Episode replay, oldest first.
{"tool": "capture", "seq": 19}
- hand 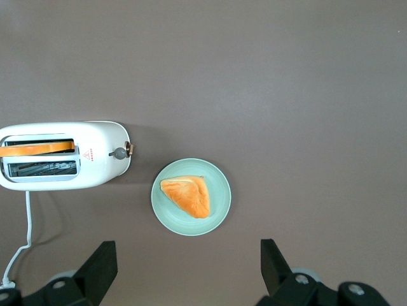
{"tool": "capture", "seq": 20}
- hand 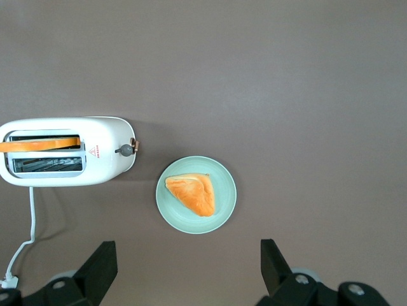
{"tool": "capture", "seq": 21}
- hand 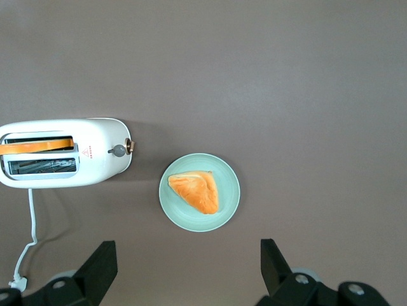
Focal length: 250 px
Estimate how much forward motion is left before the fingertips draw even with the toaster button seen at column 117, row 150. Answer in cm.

32.2

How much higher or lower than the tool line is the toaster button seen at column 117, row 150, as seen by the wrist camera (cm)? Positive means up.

1.8

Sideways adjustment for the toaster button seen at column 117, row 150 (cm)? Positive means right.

-16.2

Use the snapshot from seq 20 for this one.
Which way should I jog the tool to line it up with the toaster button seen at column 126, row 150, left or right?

left

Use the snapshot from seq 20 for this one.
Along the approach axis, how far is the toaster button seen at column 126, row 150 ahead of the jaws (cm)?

33.3

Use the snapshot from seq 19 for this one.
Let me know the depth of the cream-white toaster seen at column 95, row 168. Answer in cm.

46.2

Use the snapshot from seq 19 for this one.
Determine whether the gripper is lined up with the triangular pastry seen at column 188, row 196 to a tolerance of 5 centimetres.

No.

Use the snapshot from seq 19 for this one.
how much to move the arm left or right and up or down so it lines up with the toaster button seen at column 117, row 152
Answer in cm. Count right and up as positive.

-17.0, 1.1

